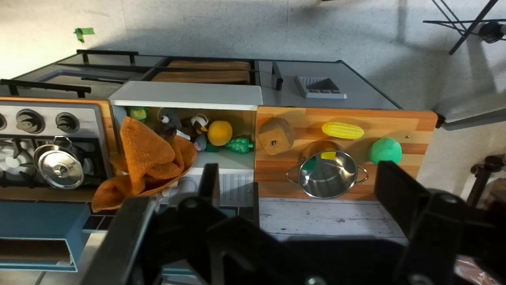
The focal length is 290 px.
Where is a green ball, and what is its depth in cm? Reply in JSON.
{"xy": [385, 151], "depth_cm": 61.7}
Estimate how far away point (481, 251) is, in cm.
11.4
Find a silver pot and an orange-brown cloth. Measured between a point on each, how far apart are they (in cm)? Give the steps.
Silver pot: at (58, 157), depth ≈ 61.0 cm
Orange-brown cloth: at (157, 160), depth ≈ 58.6 cm
Gap across the image ≈ 21.5 cm
Depth gap = 61.0 − 58.6 = 2.4 cm
Total distance = √(gap across the image² + depth gap²) = √(21.5² + 2.4²) = 21.6 cm
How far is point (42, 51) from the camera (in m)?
1.043
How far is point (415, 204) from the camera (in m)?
0.125
